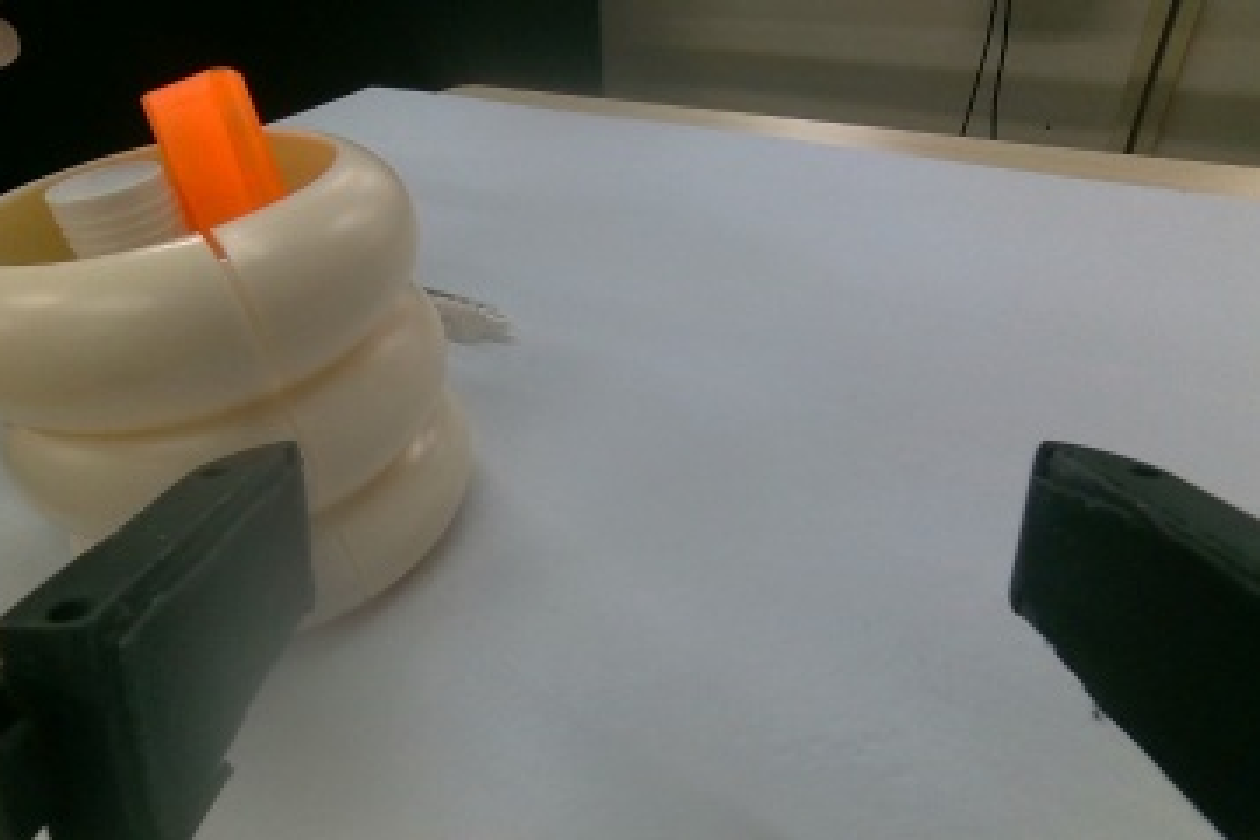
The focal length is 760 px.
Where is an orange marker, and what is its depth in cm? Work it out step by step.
Pixel: (222, 169)
Edges: (167, 165), (261, 127)
Size in pixels = √((261 - 167)² + (165 - 127)²) = 101 px
Real size ≈ 2.4 cm
Distance = focal length · real size / size in pixels = 760 · 2.4 / 101 = 18.1 cm
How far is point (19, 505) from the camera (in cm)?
24.4
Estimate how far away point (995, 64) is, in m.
1.304
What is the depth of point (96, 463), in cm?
14.7
